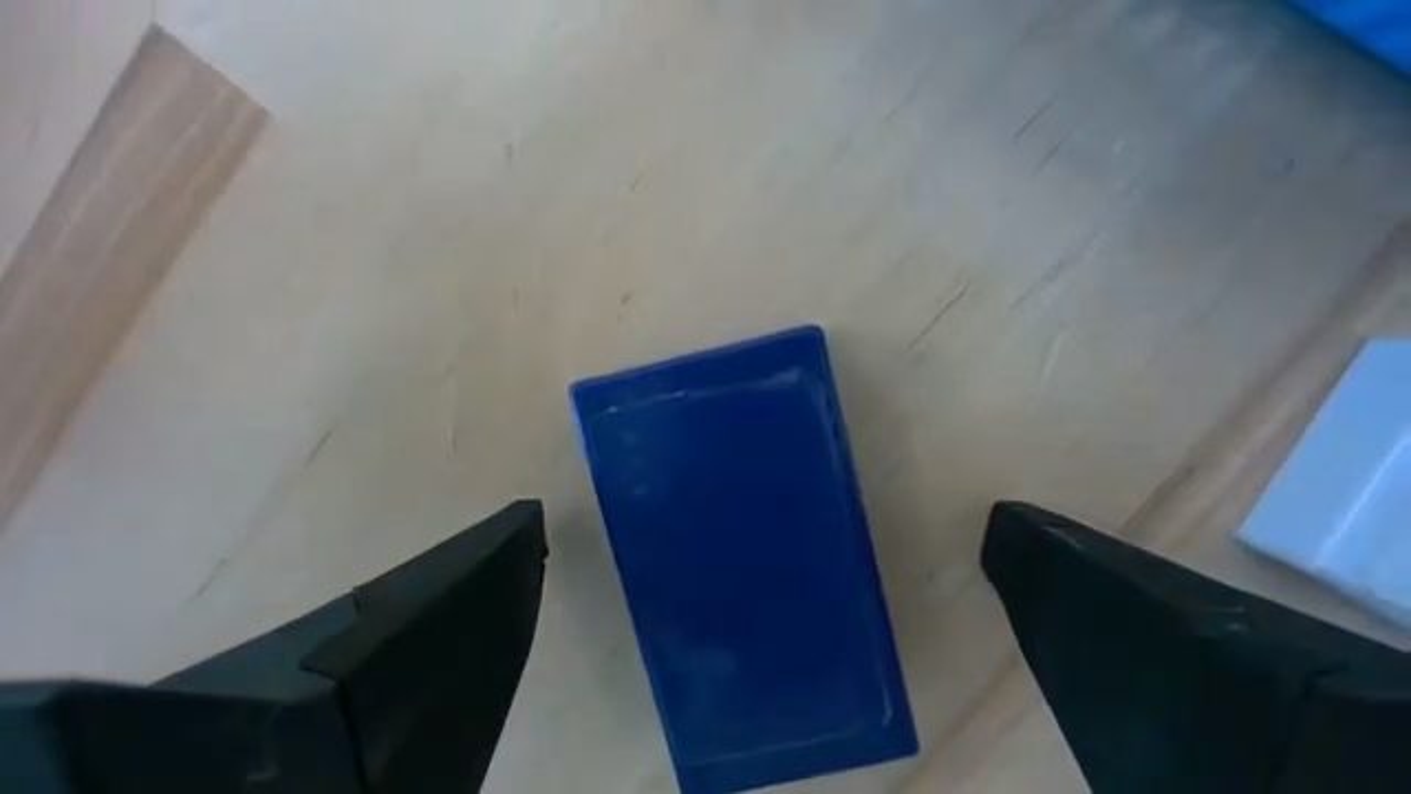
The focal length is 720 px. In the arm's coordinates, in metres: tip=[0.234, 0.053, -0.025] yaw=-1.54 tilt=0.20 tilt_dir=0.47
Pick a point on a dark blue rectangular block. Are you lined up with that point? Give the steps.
Dark blue rectangular block: pixel (746, 552)
Spot straight below the gripper: (778, 528)
Error right in the image ≈ -0.004 m
Error up in the image ≈ 0.003 m
Image right, in the arm's axes = (cos(yaw), sin(yaw)) = (cos(-1.54), sin(-1.54)) = (0.031, -1.000)
Image up, in the arm's axes = (-sin(yaw), cos(yaw)) = (1.000, 0.031)
Move = error right × image right + error up × image up = -0.004 × (0.031, -1.000) + 0.003 × (1.000, 0.031) = (0.003, 0.004) m
Goal = tip + move = (0.234, 0.053) + (0.003, 0.004) = (0.237, 0.057) m
Distance to move = √(0.003² + 0.004²) = 0.005 m
Lined up (within 0.02 m)? 0.005 < 0.02, so yes
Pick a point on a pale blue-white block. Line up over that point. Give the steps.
Pale blue-white block: pixel (1345, 475)
Spot straight below the gripper: (778, 528)
Error right in the image ≈ 0.072 m
Error up in the image ≈ 0.012 m
Image right, in the arm's axes = (cos(yaw), sin(yaw)) = (cos(-1.54), sin(-1.54)) = (0.031, -1.000)
Image up, in the arm's axes = (-sin(yaw), cos(yaw)) = (1.000, 0.031)
Move = error right × image right + error up × image up = 0.072 × (0.031, -1.000) + 0.012 × (1.000, 0.031) = (0.014, -0.072) m
Goal = tip + move = (0.234, 0.053) + (0.014, -0.072) = (0.248, -0.019) m
Distance to move = √(0.014² + (-0.072)²) = 0.073 m
Lined up already (within 0.02 m)? 0.073 ≥ 0.02, so no
